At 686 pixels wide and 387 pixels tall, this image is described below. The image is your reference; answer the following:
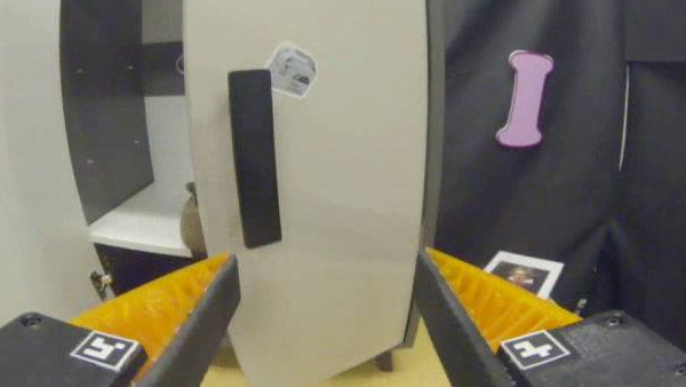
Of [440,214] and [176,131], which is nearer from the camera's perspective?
[176,131]

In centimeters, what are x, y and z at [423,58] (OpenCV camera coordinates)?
(8.7, -15.5, 35.2)

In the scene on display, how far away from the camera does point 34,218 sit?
0.33 m

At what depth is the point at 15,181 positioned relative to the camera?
29.5 cm

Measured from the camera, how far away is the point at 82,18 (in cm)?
37.6

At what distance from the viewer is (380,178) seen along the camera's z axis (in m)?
0.37

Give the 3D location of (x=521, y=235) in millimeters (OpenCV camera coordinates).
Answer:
(543, 171, 1026)

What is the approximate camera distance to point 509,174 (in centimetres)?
96.4

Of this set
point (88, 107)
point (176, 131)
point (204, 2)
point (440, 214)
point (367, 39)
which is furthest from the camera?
point (440, 214)

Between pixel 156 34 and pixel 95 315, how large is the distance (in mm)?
686

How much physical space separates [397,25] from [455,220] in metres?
0.80

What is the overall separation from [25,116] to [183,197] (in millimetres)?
353

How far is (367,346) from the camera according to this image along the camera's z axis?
478 mm

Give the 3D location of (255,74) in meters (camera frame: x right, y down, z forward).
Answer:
(-0.063, -0.095, 0.245)

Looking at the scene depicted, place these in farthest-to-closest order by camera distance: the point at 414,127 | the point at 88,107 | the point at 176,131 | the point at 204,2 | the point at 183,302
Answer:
the point at 176,131 → the point at 88,107 → the point at 414,127 → the point at 204,2 → the point at 183,302

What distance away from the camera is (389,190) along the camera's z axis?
1.262 ft

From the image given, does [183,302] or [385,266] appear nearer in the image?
[183,302]

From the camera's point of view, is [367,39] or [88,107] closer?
[367,39]

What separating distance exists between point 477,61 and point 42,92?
0.96 m

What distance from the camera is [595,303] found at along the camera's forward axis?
40.44 inches

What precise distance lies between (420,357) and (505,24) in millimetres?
948

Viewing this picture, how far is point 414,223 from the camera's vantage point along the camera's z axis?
425mm

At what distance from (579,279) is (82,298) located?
1377mm
